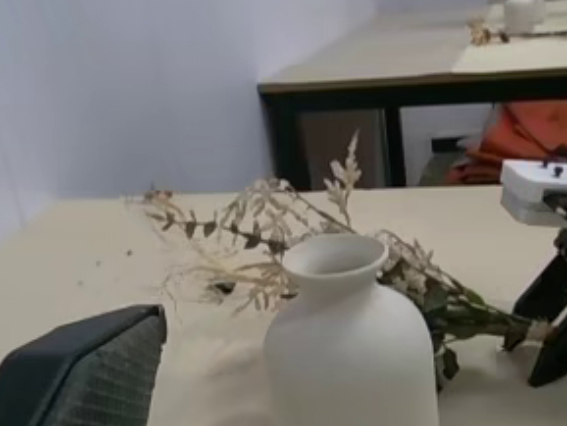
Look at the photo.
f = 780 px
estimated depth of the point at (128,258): 78.1 centimeters
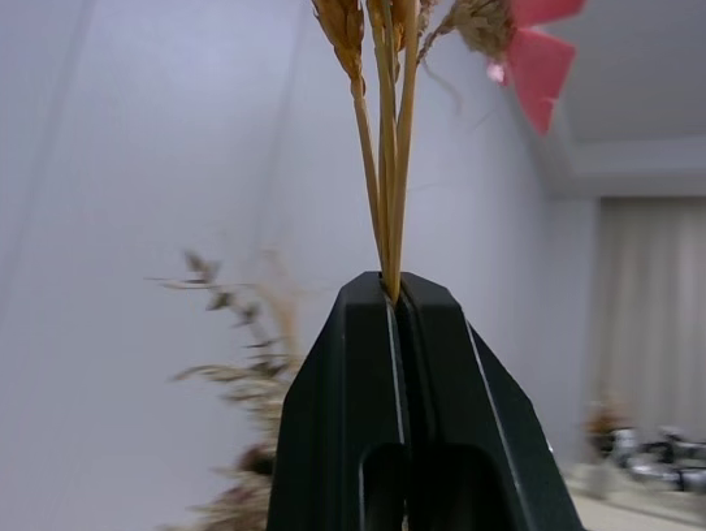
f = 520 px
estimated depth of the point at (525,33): 12.2 centimeters
